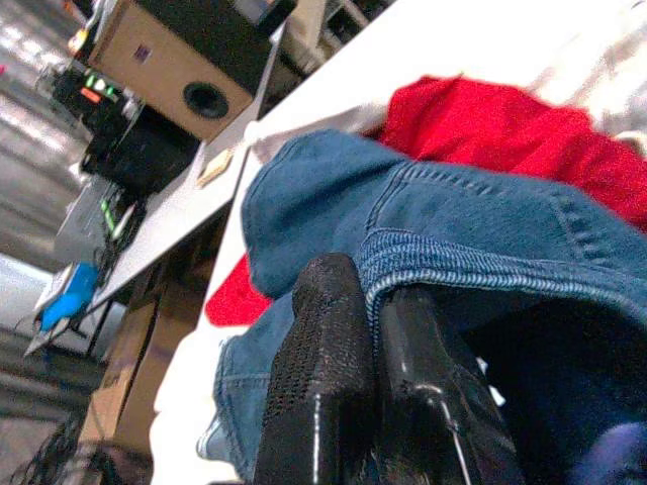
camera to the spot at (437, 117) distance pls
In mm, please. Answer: 312
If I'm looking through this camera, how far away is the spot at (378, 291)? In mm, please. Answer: 70
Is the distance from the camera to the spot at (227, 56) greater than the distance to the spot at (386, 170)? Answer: Yes
